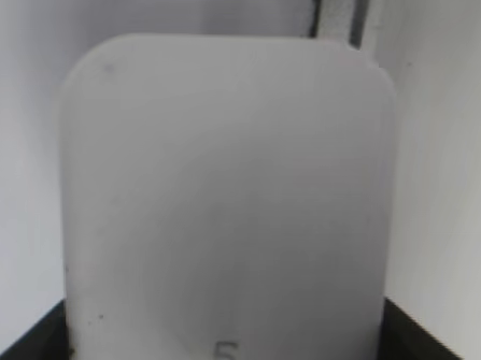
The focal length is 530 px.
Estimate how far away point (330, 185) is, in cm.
9.2
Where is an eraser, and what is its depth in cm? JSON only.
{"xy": [224, 218], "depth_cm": 9.3}
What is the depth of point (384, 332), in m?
0.100
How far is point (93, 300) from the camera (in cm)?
9.7
